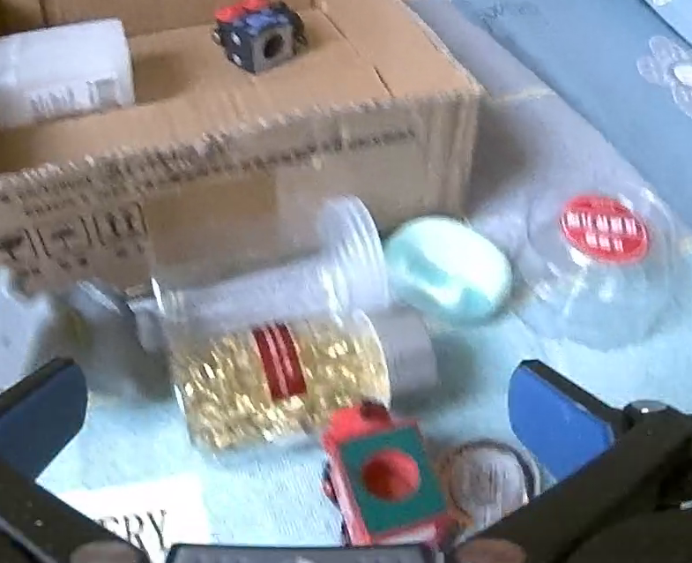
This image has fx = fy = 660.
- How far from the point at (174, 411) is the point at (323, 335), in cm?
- Approximately 7 cm.
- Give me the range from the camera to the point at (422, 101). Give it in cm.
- Roughly 27 cm from the viewpoint.
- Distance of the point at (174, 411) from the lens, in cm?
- It's roughly 25 cm from the lens.
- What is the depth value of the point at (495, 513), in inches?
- Estimated at 9 in.
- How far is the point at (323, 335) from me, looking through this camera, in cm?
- Maybe 23 cm.
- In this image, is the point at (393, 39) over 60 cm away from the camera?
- No
